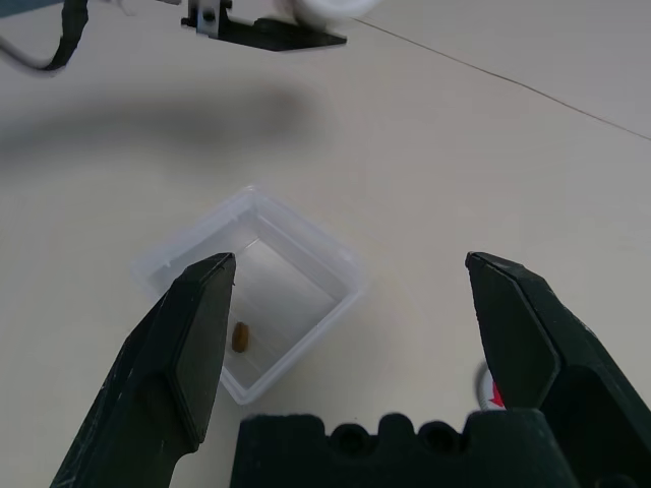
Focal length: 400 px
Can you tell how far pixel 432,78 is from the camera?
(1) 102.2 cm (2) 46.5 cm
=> (2)
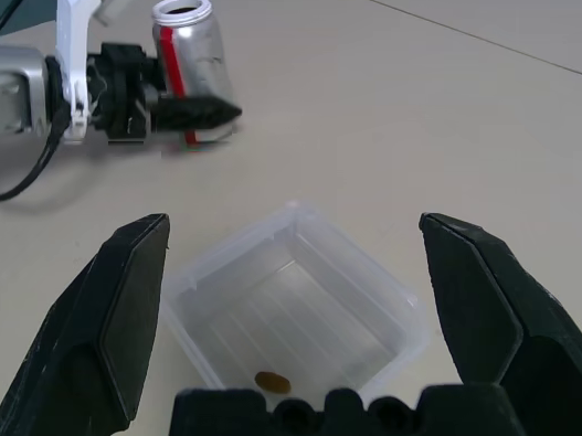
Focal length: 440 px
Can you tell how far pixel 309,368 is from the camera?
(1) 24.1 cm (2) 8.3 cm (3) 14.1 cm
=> (1)
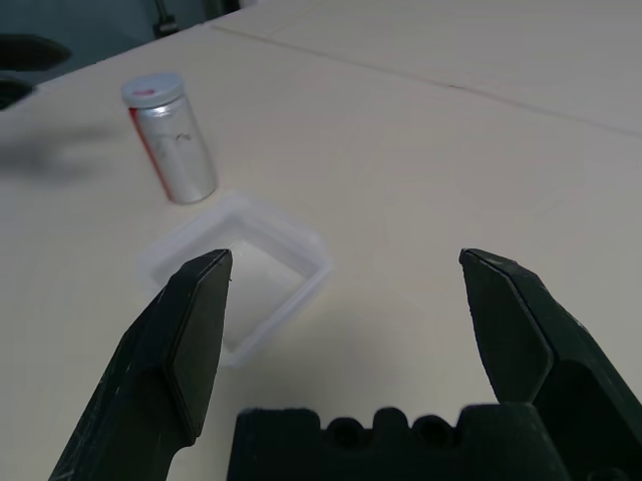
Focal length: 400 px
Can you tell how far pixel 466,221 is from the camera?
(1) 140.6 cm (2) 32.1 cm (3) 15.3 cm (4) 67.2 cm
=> (2)
